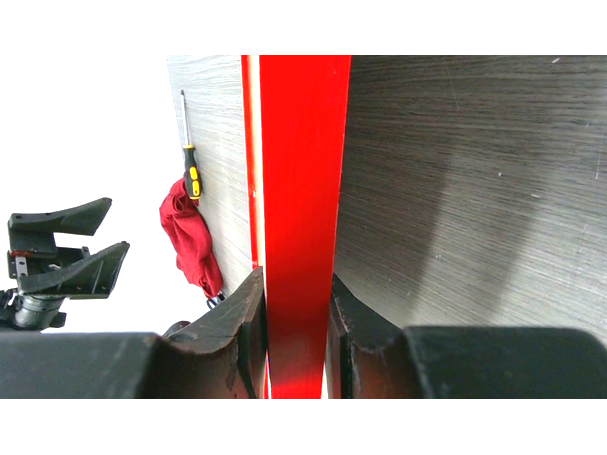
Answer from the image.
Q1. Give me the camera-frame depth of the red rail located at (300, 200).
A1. About 8.9 centimetres

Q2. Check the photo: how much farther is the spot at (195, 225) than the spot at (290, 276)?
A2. About 59.6 centimetres

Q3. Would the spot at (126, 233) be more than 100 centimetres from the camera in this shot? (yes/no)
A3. No

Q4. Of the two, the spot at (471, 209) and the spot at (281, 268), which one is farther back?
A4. The spot at (471, 209)

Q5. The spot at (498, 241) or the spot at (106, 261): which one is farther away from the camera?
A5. The spot at (106, 261)

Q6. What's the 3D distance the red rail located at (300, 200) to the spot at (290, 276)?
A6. About 2.4 centimetres

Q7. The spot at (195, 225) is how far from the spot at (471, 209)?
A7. About 59.5 centimetres

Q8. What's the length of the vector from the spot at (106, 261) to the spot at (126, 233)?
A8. About 41.0 centimetres

